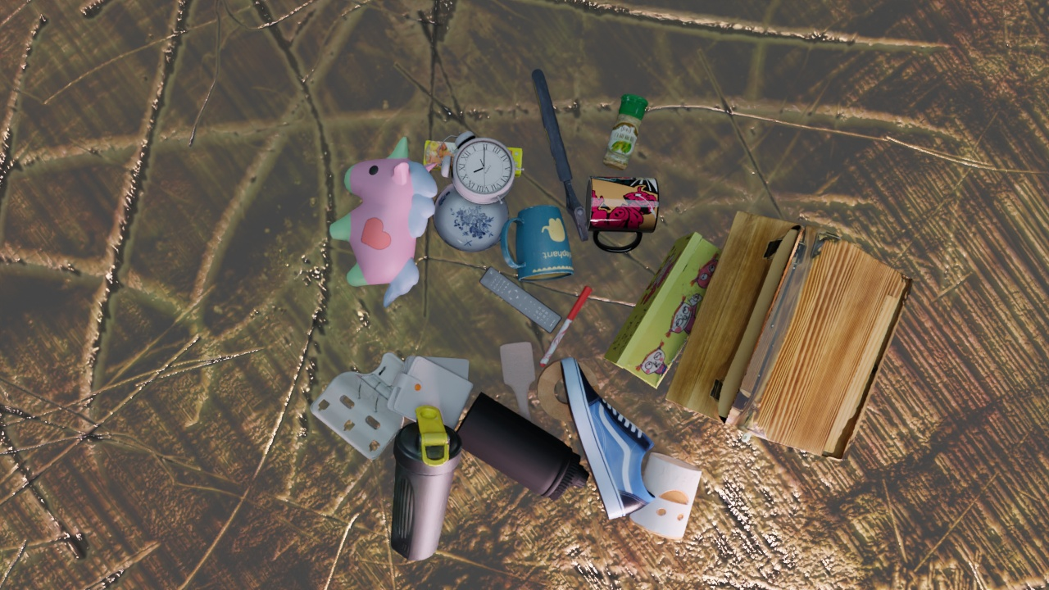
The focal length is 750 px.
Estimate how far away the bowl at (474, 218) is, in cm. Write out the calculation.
Opposite edges: (435, 203), (505, 224)
Physical size across the line of sight ≈ 10.9 cm
Size in the image = √((505 - 435)² + (224 - 203)²) = 73 px
Distance from the camera = focal length · physical size / size in the image = 750 · 10.9 / 73 = 112.0 cm
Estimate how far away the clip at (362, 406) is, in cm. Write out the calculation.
Opposite edges: (402, 360), (340, 437)
Physical size across the line of sight ≈ 15.0 cm
Size in the image = √((402 - 340)² + (437 - 360)²) = 99 px
Distance from the camera = focal length · physical size / size in the image = 750 · 15.0 / 99 = 113.6 cm
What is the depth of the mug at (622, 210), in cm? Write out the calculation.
Opposite edges: (621, 176), (621, 253)
Physical size across the line of sight ≈ 11.4 cm
Size in the image = 253 - 176 = 77 px
Distance from the camera = focal length · physical size / size in the image = 750 · 11.4 / 77 = 111.0 cm
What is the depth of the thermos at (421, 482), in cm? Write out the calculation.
Opposite edges: (429, 405), (423, 560)
Physical size across the line of sight ≈ 22.2 cm
Size in the image = √((429 - 423)² + (560 - 405)²) = 155 px
Distance from the camera = focal length · physical size / size in the image = 750 · 22.2 / 155 = 107.4 cm
